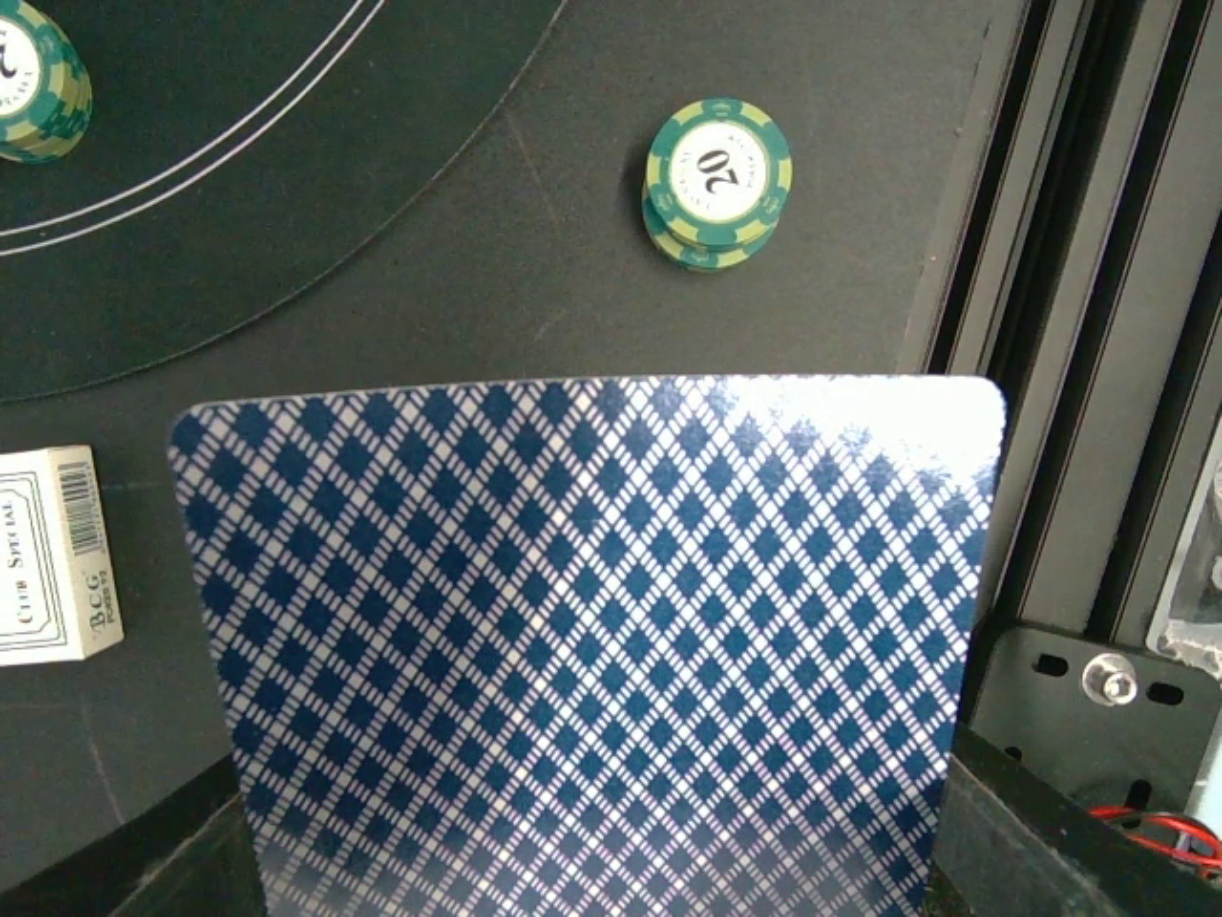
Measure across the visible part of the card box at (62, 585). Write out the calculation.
Actual span ≈ 6.5 cm
Edges: (62, 447), (62, 661)
Span in pixels = 661 - 447 = 214 px
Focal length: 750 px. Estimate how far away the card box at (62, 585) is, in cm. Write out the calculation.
Distance = focal length · actual span / span in pixels = 750 · 6.5 / 214 = 22.8 cm
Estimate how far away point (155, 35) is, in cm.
22.3
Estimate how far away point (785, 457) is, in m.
0.064
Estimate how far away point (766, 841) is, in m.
0.076
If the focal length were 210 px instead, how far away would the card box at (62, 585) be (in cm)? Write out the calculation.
Distance = focal length · actual span / span in pixels = 210 · 6.5 / 214 = 6.4 cm
